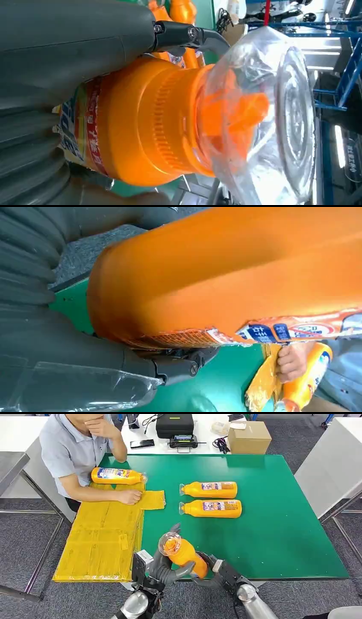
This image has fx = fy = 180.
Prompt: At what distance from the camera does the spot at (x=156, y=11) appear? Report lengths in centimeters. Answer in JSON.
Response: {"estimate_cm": 37}

